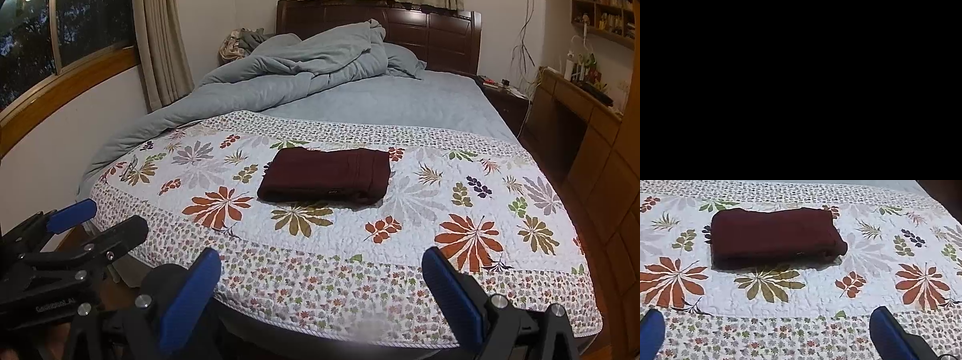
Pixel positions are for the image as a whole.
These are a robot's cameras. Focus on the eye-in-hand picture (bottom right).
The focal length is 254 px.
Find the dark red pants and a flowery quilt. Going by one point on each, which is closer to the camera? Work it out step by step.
Dark red pants: pixel (777, 237), depth ≈ 60.0 cm
Flowery quilt: pixel (668, 274), depth ≈ 51.4 cm
Comparison: 51.4 < 60.0
Answer: flowery quilt
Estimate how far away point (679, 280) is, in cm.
50.3
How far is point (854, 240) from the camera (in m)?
0.673
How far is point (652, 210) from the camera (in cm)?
72.6
